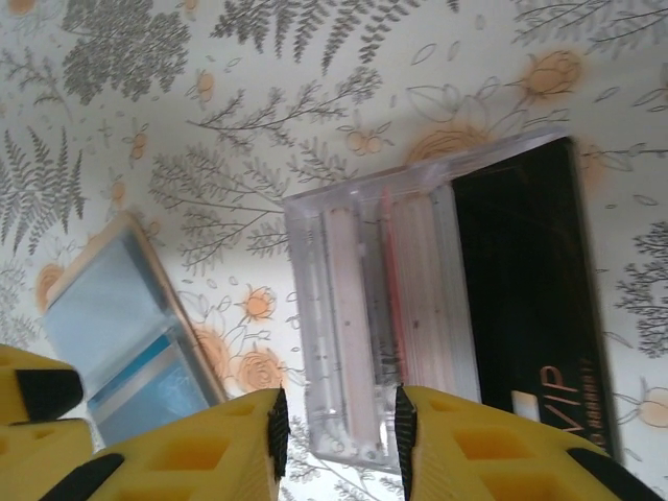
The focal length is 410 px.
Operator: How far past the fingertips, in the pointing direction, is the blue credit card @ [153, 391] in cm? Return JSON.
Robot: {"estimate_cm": 11.4}
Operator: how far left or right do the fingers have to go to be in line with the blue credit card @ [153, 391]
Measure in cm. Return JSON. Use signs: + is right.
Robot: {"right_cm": -10.9}
